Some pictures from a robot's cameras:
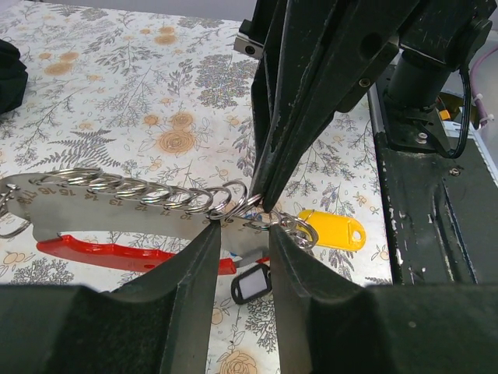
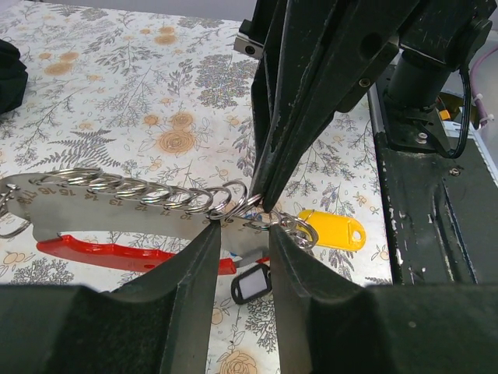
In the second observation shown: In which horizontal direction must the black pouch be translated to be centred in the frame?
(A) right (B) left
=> A
